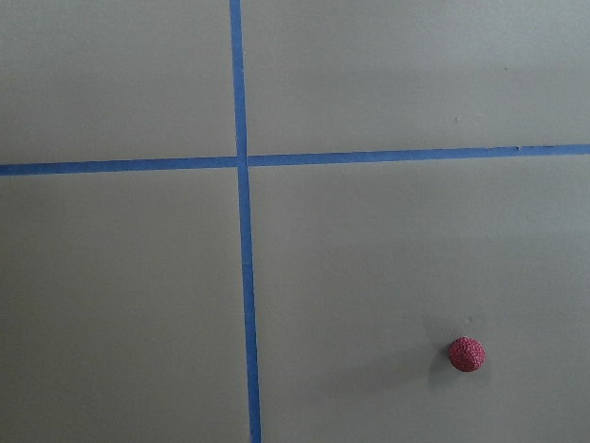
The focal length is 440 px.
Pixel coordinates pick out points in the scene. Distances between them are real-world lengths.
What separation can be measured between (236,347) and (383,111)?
0.845 ft

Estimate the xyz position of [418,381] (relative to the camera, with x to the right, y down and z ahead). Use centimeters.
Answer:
(11.5, 14.9, 40.9)

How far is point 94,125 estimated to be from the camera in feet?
1.299

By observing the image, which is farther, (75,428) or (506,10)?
(506,10)

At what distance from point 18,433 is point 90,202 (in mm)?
210

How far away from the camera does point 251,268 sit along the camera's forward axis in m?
0.402

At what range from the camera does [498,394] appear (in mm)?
415

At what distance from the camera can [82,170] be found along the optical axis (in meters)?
0.394

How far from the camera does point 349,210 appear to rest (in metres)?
0.411

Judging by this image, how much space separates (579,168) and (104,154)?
17.69 inches

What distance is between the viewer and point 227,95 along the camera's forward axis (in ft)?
1.332

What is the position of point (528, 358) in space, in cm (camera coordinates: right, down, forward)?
(22.2, 13.0, 41.8)

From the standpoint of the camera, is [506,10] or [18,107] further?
[506,10]

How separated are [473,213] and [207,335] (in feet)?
0.896

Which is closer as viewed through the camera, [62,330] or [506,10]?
[62,330]

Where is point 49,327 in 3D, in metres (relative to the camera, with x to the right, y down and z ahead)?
(-0.215, 0.093, 0.386)

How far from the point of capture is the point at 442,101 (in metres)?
0.422

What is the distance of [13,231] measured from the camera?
1.270 ft

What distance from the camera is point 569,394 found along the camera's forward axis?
0.420 metres

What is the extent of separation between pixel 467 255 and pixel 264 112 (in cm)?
23.3

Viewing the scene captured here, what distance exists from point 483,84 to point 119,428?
462 millimetres
